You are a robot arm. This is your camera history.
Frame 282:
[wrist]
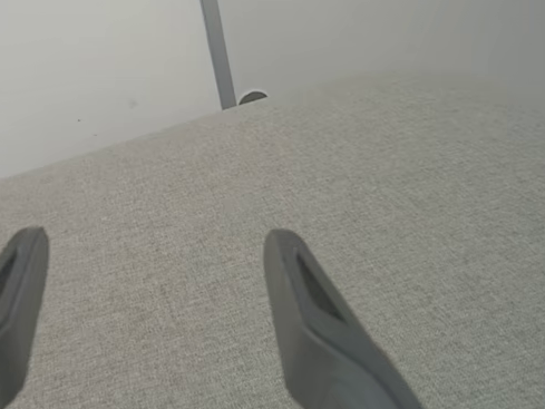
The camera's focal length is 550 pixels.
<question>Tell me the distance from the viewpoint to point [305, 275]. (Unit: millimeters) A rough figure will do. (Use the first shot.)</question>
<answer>approx. 98 millimetres</answer>
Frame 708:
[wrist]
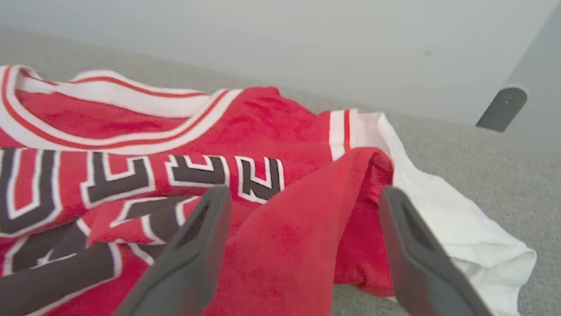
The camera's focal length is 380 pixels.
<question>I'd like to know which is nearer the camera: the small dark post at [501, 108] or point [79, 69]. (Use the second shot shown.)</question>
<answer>point [79, 69]</answer>
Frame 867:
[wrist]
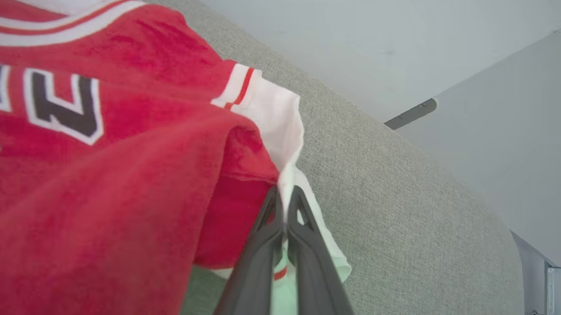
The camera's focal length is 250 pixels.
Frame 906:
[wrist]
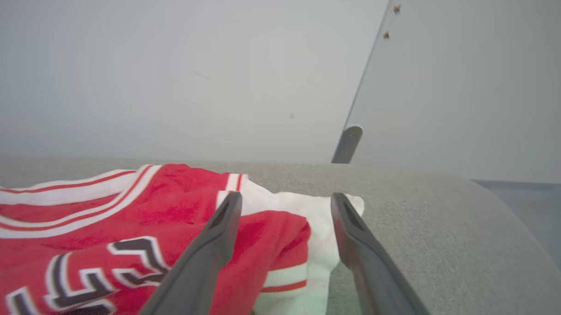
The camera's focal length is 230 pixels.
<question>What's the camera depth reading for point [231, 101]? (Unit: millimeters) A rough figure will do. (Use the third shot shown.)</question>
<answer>approx. 153 millimetres</answer>
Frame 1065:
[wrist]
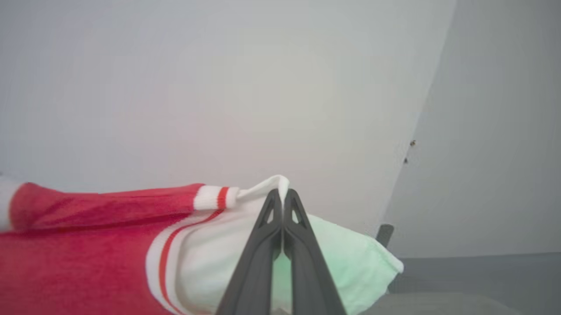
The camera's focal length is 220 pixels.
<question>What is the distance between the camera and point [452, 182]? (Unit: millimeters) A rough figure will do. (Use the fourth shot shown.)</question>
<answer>approx. 266 millimetres</answer>
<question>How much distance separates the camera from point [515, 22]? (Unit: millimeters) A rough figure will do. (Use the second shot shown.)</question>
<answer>approx. 379 millimetres</answer>
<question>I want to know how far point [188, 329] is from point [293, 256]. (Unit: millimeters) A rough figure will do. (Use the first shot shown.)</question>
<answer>approx. 162 millimetres</answer>
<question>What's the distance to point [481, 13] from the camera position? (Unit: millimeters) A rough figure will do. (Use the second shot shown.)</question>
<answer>approx. 377 millimetres</answer>
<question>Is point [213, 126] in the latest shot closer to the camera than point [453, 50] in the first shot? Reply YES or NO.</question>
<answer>YES</answer>
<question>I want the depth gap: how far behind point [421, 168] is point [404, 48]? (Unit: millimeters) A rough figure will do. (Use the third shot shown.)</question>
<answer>approx. 79 millimetres</answer>
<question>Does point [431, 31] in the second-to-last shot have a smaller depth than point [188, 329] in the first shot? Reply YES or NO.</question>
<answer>NO</answer>
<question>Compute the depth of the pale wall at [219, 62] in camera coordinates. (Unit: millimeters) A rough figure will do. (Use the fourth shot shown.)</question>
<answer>approx. 325 millimetres</answer>
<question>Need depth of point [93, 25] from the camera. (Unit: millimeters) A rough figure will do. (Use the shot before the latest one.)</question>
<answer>approx. 275 millimetres</answer>
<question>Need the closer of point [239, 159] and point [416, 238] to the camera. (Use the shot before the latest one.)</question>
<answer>point [416, 238]</answer>
